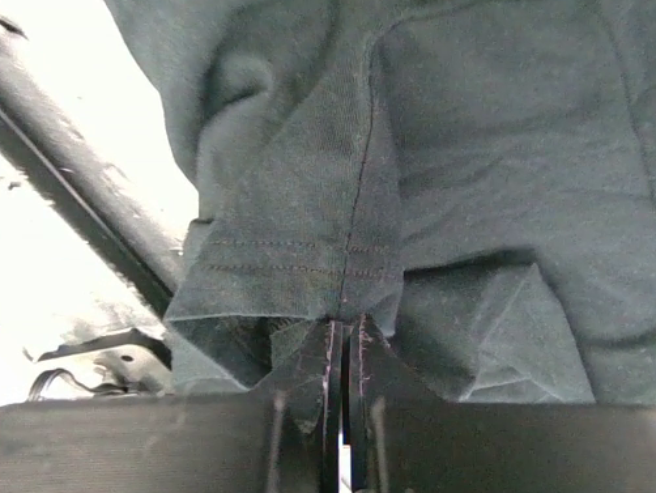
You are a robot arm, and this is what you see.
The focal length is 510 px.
Estimate the camera's range to the surface at (180, 115). Use inches. Format: JSON

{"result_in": 6.2}

How long would a straight line from the surface at (349, 290) to the surface at (105, 76) be? Use inches. Format: JSON

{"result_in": 4.5}

The surface at (455, 253) closer than 18 inches to the lens? Format: JSON

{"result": true}

Checking: how far is the surface at (566, 126) from my camera right now? Use inches. Format: JSON

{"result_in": 5.9}

Compare the depth of the surface at (105, 76) and the surface at (349, 290). Which is farther? Format: JSON

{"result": "surface at (105, 76)"}

